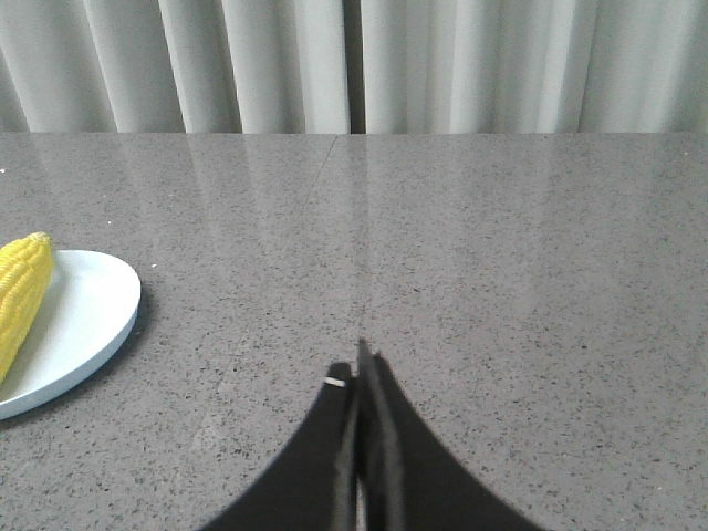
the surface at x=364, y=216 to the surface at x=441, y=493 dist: 47.8 cm
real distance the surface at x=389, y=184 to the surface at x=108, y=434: 38.3 cm
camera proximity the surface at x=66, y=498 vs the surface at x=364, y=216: the surface at x=66, y=498
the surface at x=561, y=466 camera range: 29.0 cm
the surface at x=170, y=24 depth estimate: 69.8 cm
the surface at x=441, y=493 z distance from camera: 6.7 cm
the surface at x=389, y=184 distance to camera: 60.3 cm
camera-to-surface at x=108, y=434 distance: 32.3 cm
